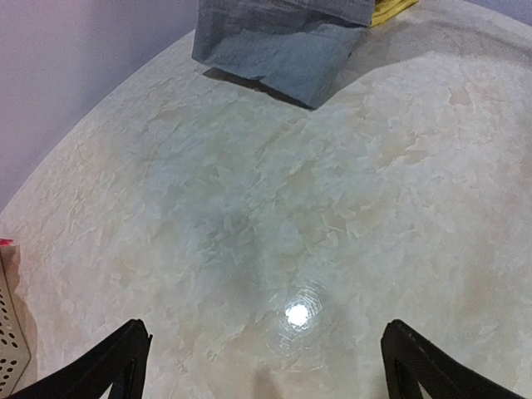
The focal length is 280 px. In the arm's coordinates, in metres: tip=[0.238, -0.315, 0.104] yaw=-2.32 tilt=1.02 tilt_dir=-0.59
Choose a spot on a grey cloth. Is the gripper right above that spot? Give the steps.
Grey cloth: at (288, 45)
Spot straight below the gripper: (300, 348)
Gap right in the image: about 0.013 m, ignoring height (the point only appears left of the landing spot because of the viewpoint)
Gap up in the image: about 0.296 m
Image right, in the arm's axes = (cos(yaw), sin(yaw)) = (cos(-2.32), sin(-2.32)) = (-0.681, -0.732)
Image up, in the arm's axes = (-sin(yaw), cos(yaw)) = (0.732, -0.681)
Move = gap right * image right + gap up * image up = 0.013 * (-0.681, -0.732) + 0.296 * (0.732, -0.681) = (0.208, -0.211) m
Goal = tip + move = (0.238, -0.315) + (0.208, -0.211) = (0.446, -0.526) m
Length of the move = sqrt(0.208^2 + (-0.211)^2) = 0.296 m
Lined up (within 0.02 m)? 0.296 >= 0.02, so no
